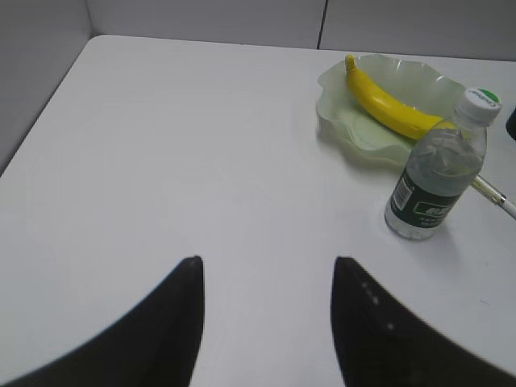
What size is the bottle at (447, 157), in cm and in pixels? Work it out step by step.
True size ≈ 16.6 cm
Edges: (394, 231), (494, 94)
Size in pixels = √((494 − 394)² + (231 − 94)²) = 170 px
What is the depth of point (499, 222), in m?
0.454
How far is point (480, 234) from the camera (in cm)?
44.1
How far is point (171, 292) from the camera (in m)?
0.093
